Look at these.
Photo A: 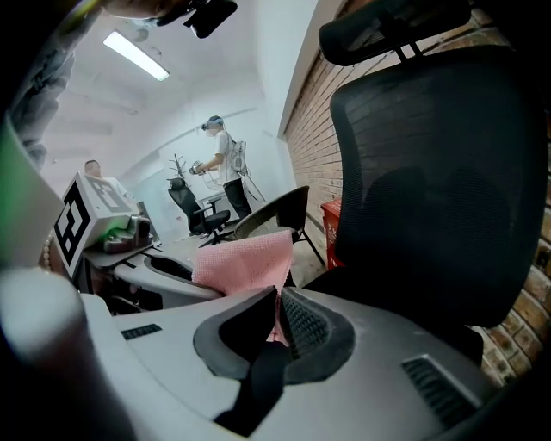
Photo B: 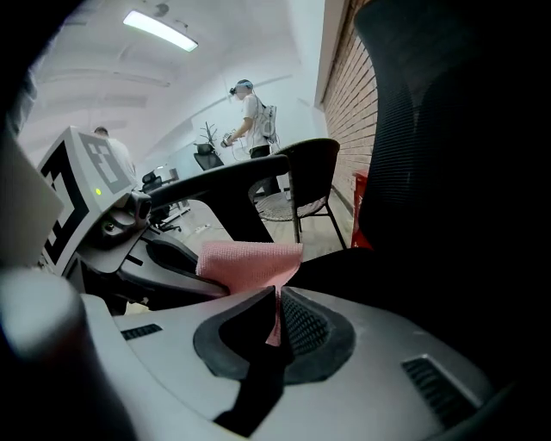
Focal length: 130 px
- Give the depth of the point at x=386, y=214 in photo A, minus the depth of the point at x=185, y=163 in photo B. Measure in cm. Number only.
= -244
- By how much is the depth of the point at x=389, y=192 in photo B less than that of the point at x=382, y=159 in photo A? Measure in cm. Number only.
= 9
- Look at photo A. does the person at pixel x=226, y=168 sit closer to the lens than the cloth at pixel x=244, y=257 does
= Nope
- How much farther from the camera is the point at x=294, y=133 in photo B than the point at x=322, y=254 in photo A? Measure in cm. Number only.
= 92
